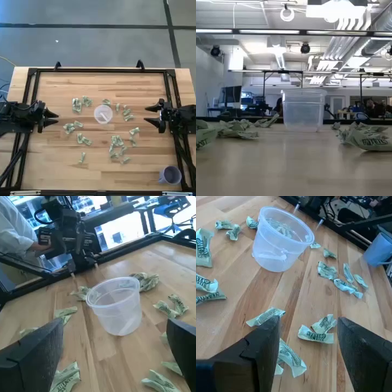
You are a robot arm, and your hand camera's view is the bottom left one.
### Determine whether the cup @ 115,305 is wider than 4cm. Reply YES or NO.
YES.

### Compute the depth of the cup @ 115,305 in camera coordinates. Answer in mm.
The cup @ 115,305 has a depth from the camera of 293mm.

